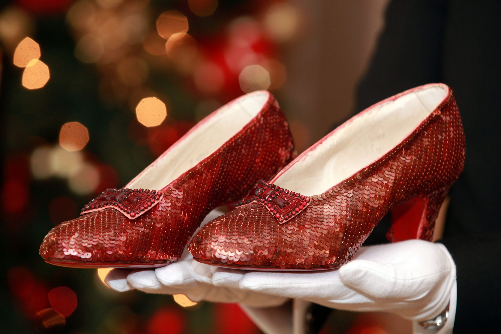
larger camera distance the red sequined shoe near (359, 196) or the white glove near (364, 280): The red sequined shoe.
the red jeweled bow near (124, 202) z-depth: 0.350 m.
